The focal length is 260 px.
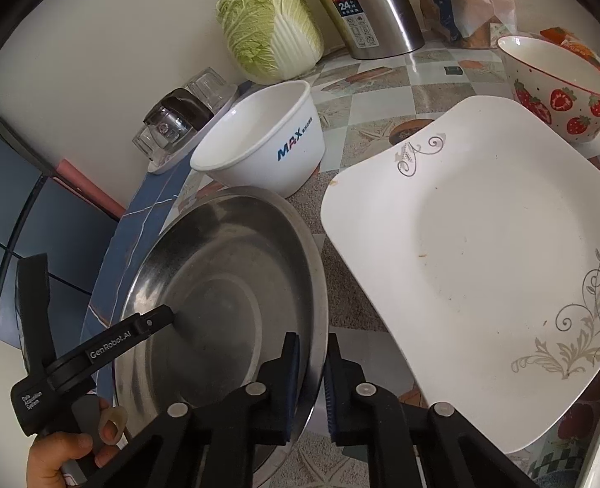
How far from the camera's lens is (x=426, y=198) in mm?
137

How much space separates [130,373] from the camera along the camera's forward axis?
0.167 metres

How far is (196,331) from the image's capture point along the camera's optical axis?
0.173m

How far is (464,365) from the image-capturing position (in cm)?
8.3

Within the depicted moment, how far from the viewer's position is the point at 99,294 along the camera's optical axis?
0.374 m

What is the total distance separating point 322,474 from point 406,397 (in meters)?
0.062

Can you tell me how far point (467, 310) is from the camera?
99 mm

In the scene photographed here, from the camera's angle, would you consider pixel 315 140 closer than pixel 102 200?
Yes

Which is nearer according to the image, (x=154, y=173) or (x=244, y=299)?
(x=244, y=299)

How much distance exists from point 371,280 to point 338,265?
0.141 ft

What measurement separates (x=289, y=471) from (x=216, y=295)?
0.131m

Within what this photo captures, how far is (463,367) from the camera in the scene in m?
0.082

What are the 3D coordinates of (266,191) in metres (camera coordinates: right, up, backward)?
(-0.022, 0.035, -0.168)

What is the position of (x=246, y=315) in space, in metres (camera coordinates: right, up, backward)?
(-0.036, -0.046, -0.160)

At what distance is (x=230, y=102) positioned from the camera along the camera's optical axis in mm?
432

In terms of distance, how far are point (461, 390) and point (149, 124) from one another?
565 mm

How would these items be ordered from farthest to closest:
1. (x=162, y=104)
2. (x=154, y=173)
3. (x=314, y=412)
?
(x=154, y=173), (x=162, y=104), (x=314, y=412)

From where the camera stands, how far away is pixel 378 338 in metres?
0.119

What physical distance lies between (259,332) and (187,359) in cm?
6.9

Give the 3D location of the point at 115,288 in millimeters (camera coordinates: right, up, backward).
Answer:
(-305, -63, -333)

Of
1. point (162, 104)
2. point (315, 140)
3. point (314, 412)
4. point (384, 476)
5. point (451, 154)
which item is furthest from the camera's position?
point (162, 104)

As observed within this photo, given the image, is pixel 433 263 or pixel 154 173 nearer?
pixel 433 263

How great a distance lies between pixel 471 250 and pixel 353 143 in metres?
0.138
